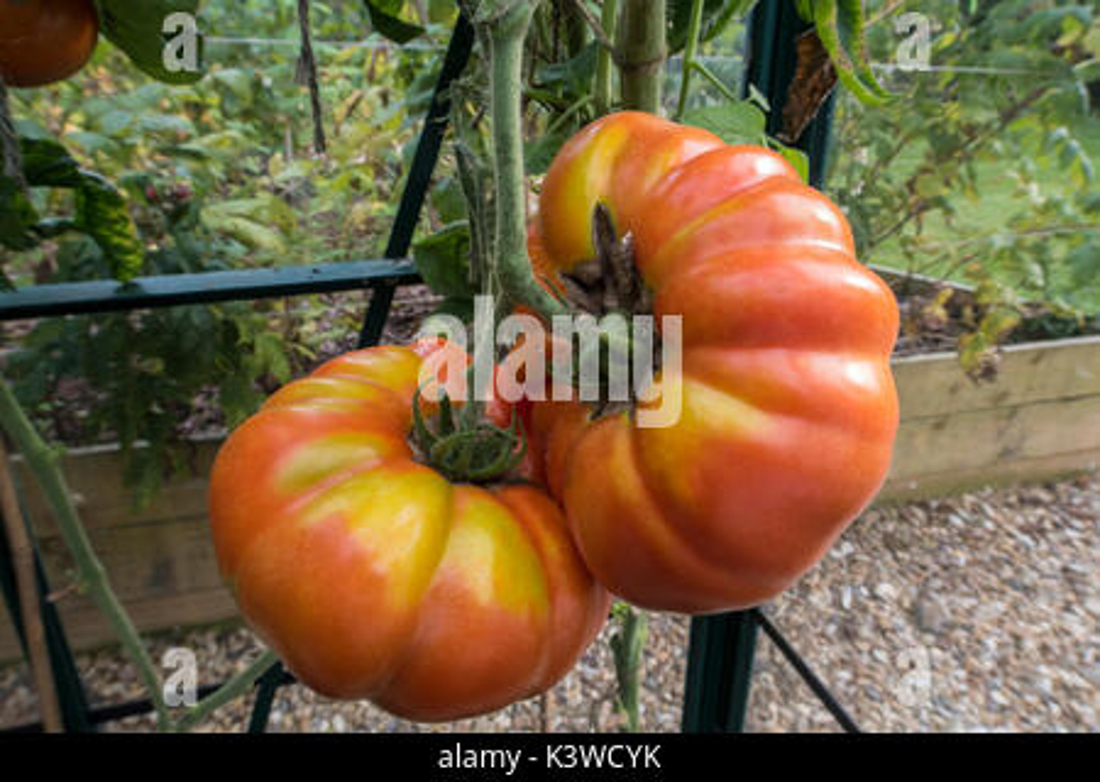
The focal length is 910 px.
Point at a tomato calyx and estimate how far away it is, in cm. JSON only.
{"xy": [609, 304], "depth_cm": 22.5}
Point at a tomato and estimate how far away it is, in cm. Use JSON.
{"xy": [732, 377], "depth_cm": 19.8}
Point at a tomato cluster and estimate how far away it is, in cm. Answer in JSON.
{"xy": [607, 480], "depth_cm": 20.8}
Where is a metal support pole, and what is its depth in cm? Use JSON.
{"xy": [419, 177], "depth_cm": 37.7}
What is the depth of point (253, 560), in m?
0.221
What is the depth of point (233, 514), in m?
0.231
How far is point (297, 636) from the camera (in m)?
0.215
